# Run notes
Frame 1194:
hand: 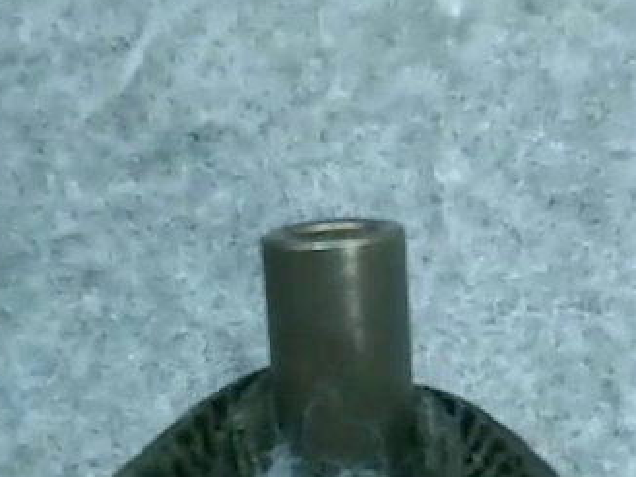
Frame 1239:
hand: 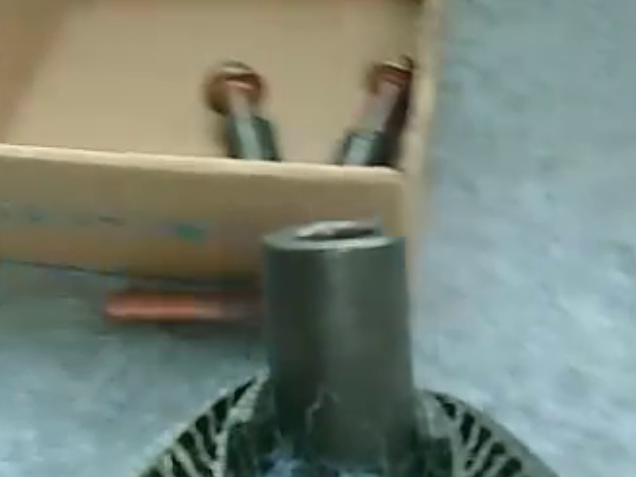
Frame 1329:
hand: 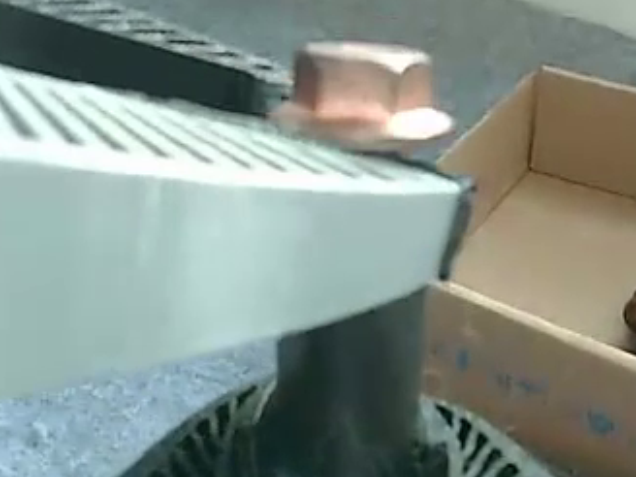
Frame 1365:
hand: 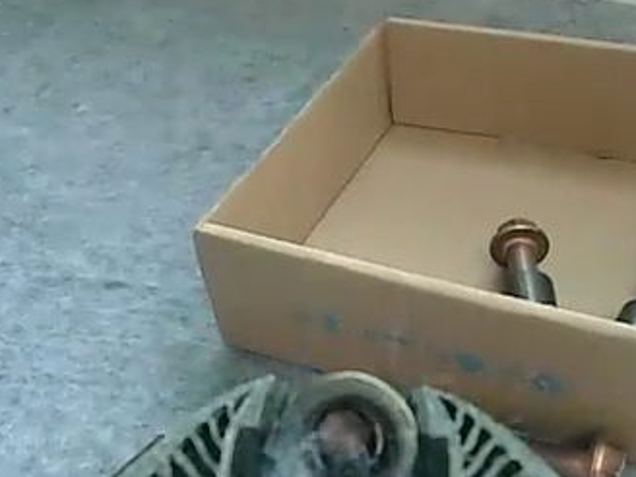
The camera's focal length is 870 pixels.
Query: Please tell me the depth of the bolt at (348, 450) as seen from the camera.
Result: approx. 10.9 cm
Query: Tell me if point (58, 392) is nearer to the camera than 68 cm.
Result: yes
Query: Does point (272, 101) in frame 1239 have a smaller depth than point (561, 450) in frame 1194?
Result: no
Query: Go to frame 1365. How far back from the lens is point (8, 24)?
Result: approx. 55.0 cm
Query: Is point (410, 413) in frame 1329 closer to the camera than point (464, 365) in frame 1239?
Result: yes
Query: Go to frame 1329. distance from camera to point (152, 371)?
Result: approx. 31.5 cm
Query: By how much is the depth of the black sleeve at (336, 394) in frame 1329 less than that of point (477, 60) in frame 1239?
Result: 20.8 cm
